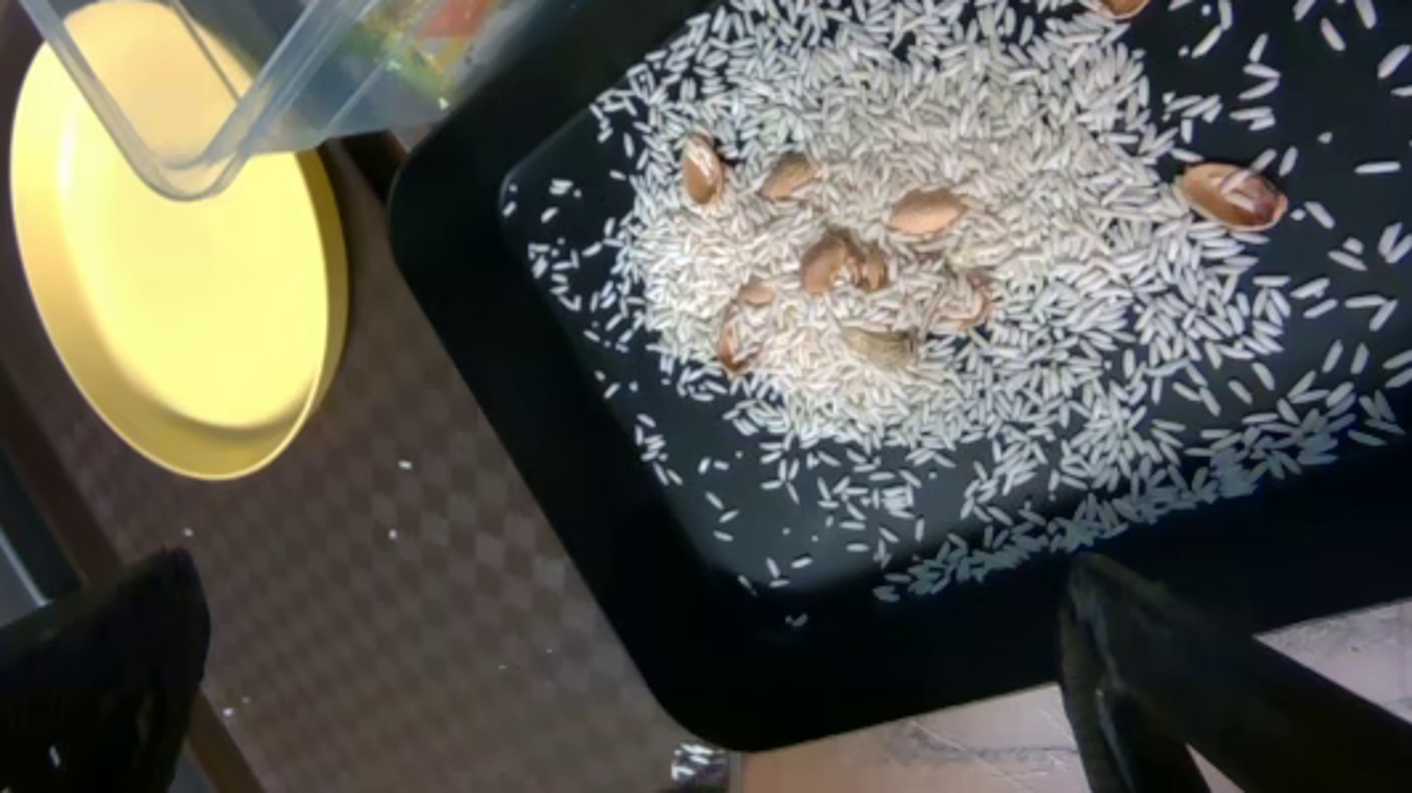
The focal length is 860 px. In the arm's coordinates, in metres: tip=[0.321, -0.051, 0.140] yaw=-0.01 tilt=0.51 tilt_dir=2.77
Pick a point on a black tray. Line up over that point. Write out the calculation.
Black tray: at (1344, 539)
Spot straight below the gripper: (884, 321)
Offset right in the picture ≈ 0.097 m
Offset up in the picture ≈ -0.031 m
Picture right, in the arm's axes = (cos(yaw), sin(yaw)) = (cos(-0.01), sin(-0.01)) = (1.000, -0.010)
Picture up, in the arm's axes = (-sin(yaw), cos(yaw)) = (0.010, 1.000)
Move = offset right · picture right + offset up · picture up = 0.097 · (1.000, -0.010) + (-0.031) · (0.010, 1.000) = (0.097, -0.032) m
Goal = tip + move = (0.321, -0.051) + (0.097, -0.032) = (0.418, -0.083) m
Distance to move = √(0.097² + (-0.032)²) = 0.102 m
Lined up before the move (within 0.02 m)? 0.102 ≥ 0.02, so no
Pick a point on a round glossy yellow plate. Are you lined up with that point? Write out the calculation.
Round glossy yellow plate: at (192, 290)
Spot straight below the gripper: (884, 321)
Offset right in the picture ≈ -0.275 m
Offset up in the picture ≈ -0.024 m, ignoring height (the point only appears above the landing spot because of the viewpoint)
Picture right, in the arm's axes = (cos(yaw), sin(yaw)) = (cos(-0.01), sin(-0.01)) = (1.000, -0.010)
Picture up, in the arm's axes = (-sin(yaw), cos(yaw)) = (0.010, 1.000)
Move = offset right · picture right + offset up · picture up = -0.275 · (1.000, -0.010) + (-0.024) · (0.010, 1.000) = (-0.275, -0.021) m
Goal = tip + move = (0.321, -0.051) + (-0.275, -0.021) = (0.046, -0.072) m
Distance to move = √((-0.275)² + (-0.021)²) = 0.276 m
Lined up (within 0.02 m)? 0.276 ≥ 0.02, so no
